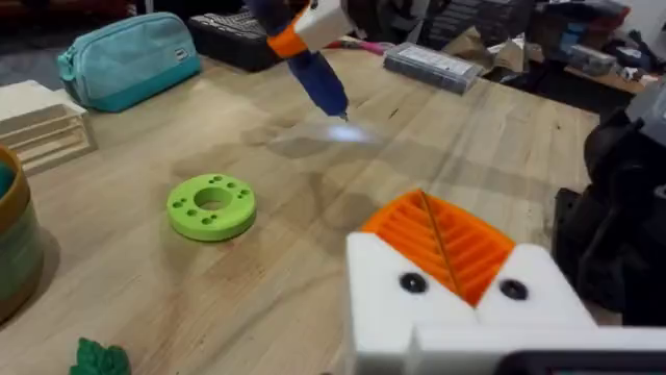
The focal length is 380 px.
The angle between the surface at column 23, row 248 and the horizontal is 84 deg.
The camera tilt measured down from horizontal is 37 deg.
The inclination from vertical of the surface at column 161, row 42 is 24 deg.
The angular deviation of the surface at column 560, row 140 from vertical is 90 deg.
